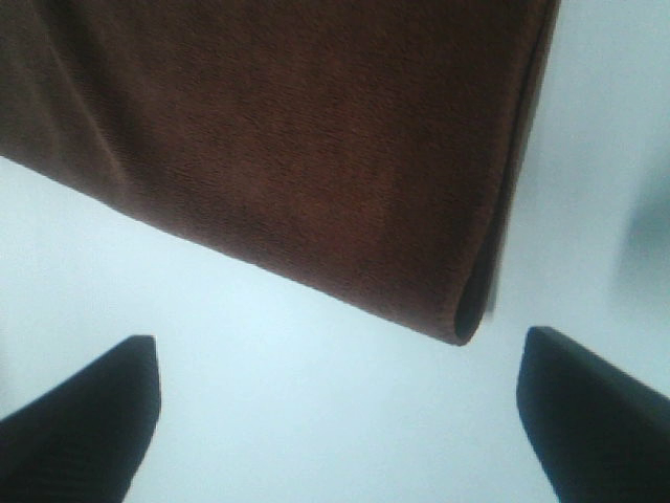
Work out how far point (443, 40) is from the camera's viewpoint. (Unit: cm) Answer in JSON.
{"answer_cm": 15.2}

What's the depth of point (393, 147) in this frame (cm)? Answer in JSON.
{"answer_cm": 16.9}

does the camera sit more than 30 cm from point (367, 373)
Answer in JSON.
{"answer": false}

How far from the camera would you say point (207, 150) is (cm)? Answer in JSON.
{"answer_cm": 20.9}

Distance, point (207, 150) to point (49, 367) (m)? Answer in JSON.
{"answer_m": 0.237}

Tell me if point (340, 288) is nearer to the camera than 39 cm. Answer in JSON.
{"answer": true}

